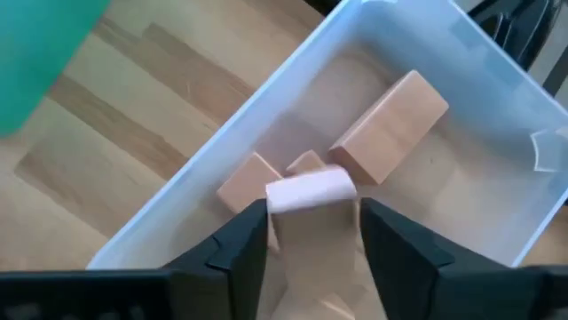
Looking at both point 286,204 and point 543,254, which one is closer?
point 286,204

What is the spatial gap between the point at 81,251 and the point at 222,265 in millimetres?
145

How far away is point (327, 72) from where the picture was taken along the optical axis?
18.2cm

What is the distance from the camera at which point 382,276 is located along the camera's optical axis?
3.30 inches

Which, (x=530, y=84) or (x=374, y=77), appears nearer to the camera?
(x=530, y=84)

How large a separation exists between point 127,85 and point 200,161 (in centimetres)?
9.7

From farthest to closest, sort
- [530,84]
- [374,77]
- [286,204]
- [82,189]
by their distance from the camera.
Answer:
1. [374,77]
2. [82,189]
3. [530,84]
4. [286,204]

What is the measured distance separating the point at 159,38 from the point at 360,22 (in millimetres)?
119

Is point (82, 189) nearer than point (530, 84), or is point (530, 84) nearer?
point (530, 84)

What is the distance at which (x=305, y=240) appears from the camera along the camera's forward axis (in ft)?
0.36

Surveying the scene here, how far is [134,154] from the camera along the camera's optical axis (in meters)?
0.17

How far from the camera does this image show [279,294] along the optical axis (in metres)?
0.17

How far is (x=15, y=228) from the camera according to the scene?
15.5 centimetres

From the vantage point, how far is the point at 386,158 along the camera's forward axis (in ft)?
0.49

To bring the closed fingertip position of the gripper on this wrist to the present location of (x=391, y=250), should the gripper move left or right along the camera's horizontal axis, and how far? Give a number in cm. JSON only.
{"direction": "right", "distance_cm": 1.7}

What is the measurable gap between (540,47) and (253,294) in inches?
7.35

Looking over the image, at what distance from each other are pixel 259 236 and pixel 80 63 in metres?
0.16

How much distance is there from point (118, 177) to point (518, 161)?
0.22m

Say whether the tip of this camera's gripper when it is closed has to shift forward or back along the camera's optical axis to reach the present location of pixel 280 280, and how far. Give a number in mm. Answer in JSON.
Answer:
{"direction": "forward", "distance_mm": 66}

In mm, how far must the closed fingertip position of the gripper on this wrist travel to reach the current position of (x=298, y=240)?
14

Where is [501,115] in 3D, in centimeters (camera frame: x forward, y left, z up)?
(14.8, -11.0, 2.4)

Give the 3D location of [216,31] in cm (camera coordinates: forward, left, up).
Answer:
(17.7, 4.5, 8.0)

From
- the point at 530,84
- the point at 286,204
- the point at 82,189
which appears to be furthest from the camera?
the point at 82,189

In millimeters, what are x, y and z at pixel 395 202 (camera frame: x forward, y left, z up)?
(183, -67, -26)

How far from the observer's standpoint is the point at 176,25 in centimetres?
17.3

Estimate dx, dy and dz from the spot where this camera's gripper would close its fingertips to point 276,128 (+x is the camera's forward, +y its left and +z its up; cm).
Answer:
(6.7, 1.9, 3.8)

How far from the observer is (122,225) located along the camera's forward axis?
0.16 m
